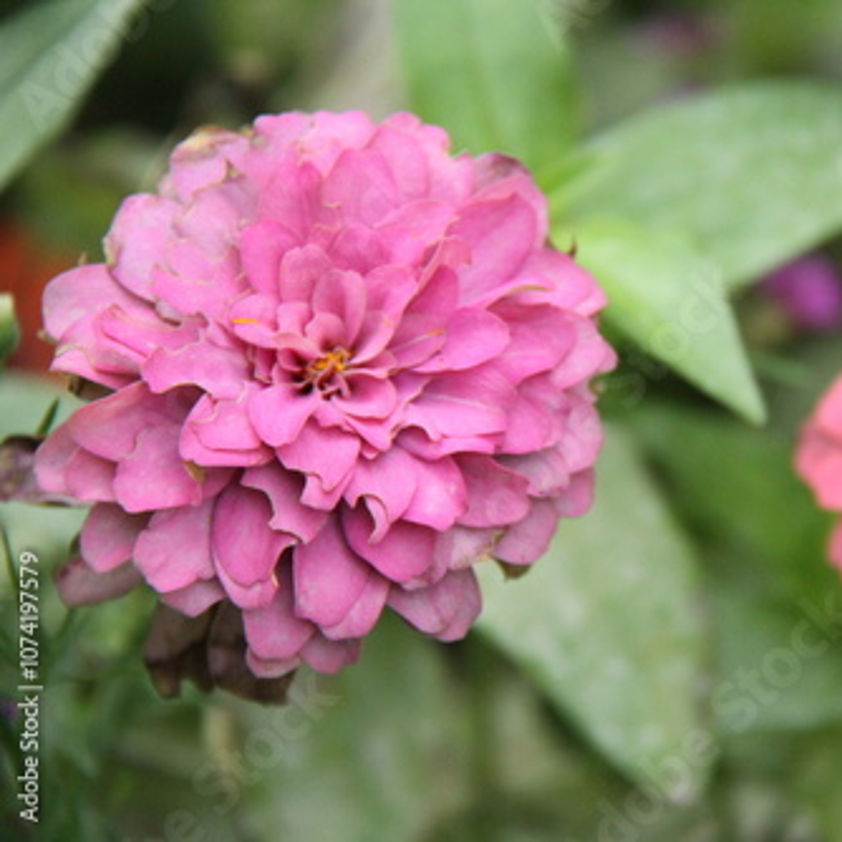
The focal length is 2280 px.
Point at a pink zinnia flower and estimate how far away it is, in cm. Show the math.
Location: (326, 381)
Opposite edges: (64, 573), (543, 235)
Apparent span = √((543 − 64)² + (573 − 235)²) = 586 px
Real span ≈ 7.2 cm
Distance from the camera = focal length × real span ÷ apparent span = 2280 × 7.2 ÷ 586 = 28.0 cm
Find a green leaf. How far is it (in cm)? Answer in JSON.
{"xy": [755, 170], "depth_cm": 39.1}
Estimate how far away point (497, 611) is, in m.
0.358
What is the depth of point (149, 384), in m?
0.271
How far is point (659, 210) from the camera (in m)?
0.381
